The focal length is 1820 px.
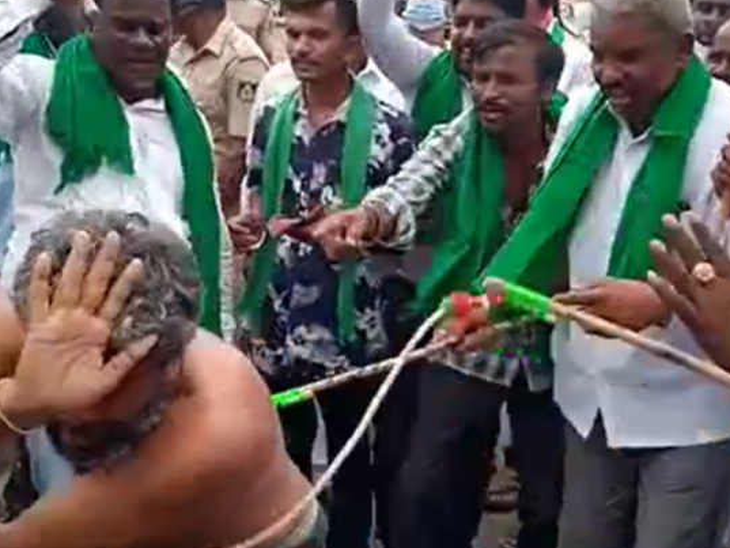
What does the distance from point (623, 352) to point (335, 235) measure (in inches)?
31.0

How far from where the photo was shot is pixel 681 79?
13.3 feet

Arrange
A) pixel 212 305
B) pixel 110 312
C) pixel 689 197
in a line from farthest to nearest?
1. pixel 212 305
2. pixel 689 197
3. pixel 110 312

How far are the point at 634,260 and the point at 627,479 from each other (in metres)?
0.52

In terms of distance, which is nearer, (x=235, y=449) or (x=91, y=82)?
(x=235, y=449)

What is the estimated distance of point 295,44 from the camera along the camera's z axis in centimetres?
527

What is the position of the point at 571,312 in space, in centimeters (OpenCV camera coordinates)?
(31, 6, 270)

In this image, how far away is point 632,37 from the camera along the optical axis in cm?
400

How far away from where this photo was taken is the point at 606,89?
161 inches

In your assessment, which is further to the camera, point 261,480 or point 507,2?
point 507,2

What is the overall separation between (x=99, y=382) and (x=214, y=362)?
19.3 inches

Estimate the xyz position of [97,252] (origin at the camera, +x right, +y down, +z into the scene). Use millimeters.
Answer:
(-356, -29, 2416)

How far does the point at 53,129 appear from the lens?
447 cm

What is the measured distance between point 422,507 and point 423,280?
24.1 inches

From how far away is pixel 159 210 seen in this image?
15.0 ft

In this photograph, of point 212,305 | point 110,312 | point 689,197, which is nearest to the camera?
point 110,312

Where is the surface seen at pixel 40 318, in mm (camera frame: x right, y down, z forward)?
(-422, 58, 2362)

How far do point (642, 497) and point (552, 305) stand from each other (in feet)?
4.51

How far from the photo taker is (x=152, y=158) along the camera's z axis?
465 centimetres

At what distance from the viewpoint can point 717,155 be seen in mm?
3999

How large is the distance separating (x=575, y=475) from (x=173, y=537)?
1820mm

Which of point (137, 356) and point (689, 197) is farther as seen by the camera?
point (689, 197)

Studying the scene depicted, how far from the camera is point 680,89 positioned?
4.05m
